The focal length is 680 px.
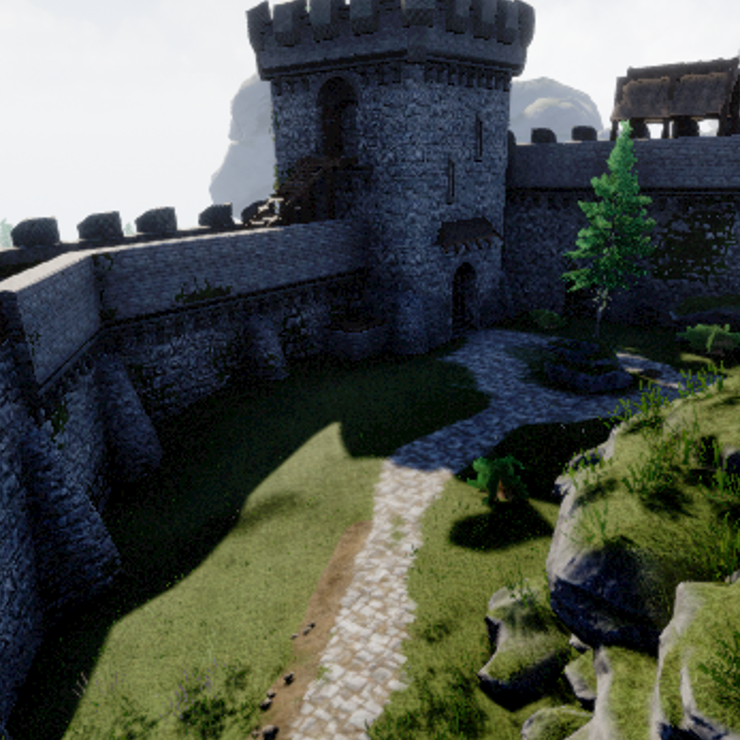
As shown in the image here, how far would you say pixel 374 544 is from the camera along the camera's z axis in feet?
59.2

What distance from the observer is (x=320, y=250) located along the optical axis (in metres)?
35.9

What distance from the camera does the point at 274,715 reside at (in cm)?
1227

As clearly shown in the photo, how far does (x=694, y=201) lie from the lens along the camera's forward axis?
4158 centimetres

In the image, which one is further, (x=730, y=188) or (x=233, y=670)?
(x=730, y=188)

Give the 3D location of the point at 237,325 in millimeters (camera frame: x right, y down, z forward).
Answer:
(-6242, -1922, 32768)

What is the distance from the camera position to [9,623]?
53.4 feet

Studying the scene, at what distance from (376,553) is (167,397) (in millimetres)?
15819

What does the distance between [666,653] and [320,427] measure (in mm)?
20825

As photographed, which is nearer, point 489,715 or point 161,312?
point 489,715

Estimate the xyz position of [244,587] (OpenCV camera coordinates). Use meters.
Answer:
(-3.55, 6.14, 18.45)

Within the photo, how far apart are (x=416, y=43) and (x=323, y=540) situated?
2476cm

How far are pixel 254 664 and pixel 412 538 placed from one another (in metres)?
5.51

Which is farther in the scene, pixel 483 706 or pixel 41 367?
pixel 41 367

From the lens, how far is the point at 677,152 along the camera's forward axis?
41.2 metres

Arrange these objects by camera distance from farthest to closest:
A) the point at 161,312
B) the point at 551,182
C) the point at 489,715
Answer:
the point at 551,182
the point at 161,312
the point at 489,715

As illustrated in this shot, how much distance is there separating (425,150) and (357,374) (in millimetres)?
11887

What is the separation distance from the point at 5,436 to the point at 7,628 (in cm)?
489

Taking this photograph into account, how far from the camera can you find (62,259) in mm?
24434

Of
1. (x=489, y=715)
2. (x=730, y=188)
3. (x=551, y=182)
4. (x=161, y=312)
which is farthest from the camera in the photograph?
(x=551, y=182)

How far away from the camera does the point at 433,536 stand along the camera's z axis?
1813cm

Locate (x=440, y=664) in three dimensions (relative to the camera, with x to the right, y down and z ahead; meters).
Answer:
(1.43, 6.00, 13.15)

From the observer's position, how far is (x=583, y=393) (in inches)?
1136
